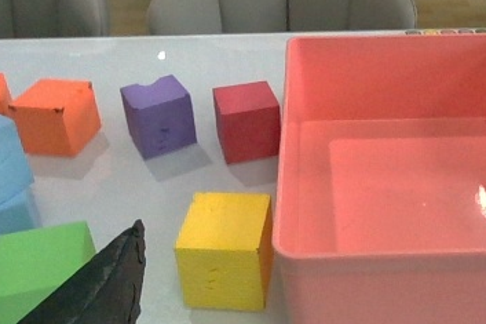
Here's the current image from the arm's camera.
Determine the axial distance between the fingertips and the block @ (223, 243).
roughly 8.2 in
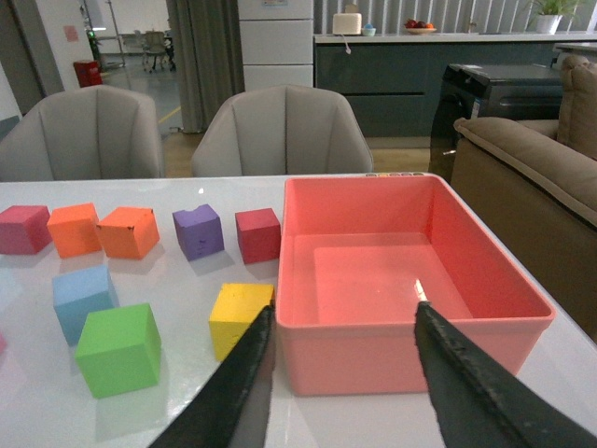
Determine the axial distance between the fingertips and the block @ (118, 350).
roughly 6.7 in
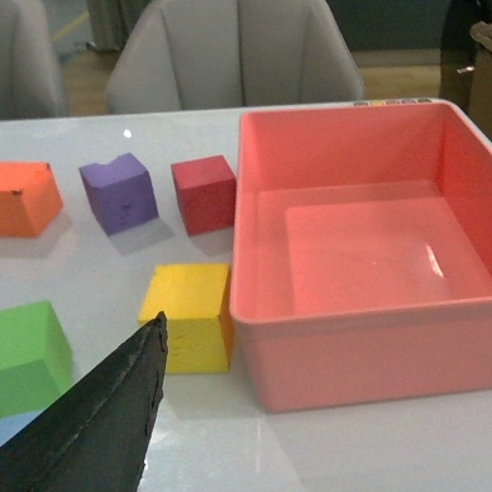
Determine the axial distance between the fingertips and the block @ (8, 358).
roughly 6.4 in
